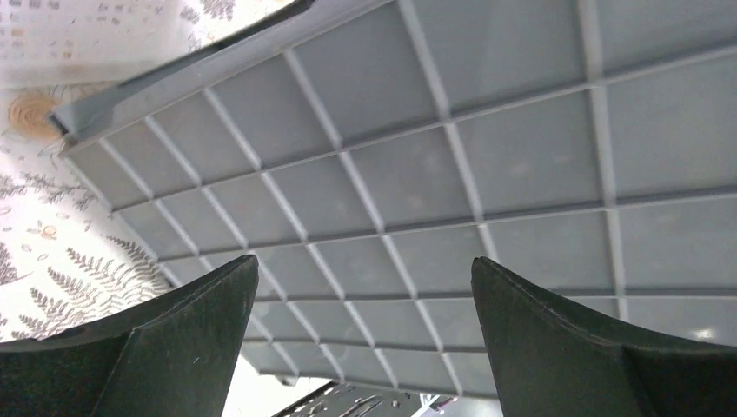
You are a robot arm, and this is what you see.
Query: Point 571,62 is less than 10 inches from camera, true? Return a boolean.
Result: true
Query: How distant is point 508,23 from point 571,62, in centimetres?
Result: I get 2.4 centimetres.
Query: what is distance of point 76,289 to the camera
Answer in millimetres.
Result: Roughly 308 millimetres from the viewpoint.
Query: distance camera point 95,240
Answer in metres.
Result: About 0.321 metres from the camera.
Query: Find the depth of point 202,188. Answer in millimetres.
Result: About 219 millimetres.
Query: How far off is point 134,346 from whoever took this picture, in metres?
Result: Approximately 0.070 metres.
